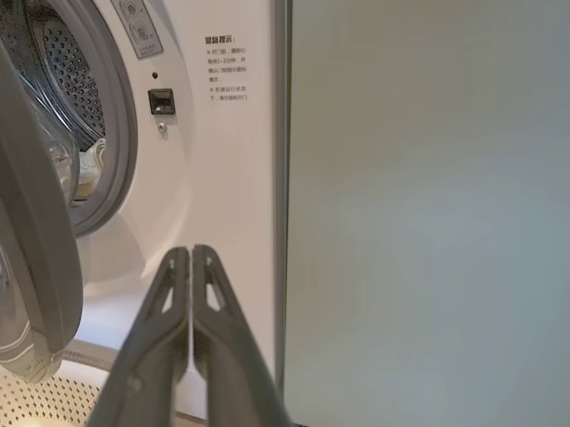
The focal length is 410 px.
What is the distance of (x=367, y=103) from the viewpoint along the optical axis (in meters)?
0.291

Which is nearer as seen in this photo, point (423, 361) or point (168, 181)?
point (168, 181)

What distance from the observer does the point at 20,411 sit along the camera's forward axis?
536 mm

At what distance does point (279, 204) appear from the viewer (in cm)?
34.6

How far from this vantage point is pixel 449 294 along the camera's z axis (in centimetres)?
36.9

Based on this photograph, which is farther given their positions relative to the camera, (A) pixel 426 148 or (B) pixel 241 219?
(B) pixel 241 219

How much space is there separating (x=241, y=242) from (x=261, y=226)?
0.094 feet

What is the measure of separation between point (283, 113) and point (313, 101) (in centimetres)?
2.3

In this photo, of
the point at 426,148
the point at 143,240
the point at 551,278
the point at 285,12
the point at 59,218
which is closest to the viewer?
the point at 59,218

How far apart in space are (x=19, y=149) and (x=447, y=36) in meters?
0.252

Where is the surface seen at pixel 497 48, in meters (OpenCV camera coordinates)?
(0.123, -0.098, 0.265)

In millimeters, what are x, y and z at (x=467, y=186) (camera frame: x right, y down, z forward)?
(125, -19, 316)

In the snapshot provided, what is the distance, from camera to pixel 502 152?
300mm

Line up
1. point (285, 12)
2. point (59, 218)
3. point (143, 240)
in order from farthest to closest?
point (143, 240) → point (285, 12) → point (59, 218)

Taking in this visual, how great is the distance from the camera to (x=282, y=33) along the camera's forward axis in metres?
0.272

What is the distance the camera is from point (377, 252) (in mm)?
357

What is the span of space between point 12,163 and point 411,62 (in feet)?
0.796

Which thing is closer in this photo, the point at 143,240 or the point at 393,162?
the point at 393,162

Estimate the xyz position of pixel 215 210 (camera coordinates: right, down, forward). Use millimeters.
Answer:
(-63, -3, 357)

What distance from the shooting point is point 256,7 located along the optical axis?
0.262 meters

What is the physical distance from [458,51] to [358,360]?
0.298 metres

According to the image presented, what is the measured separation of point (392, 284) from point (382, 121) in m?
0.148

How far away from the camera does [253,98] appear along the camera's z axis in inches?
11.63
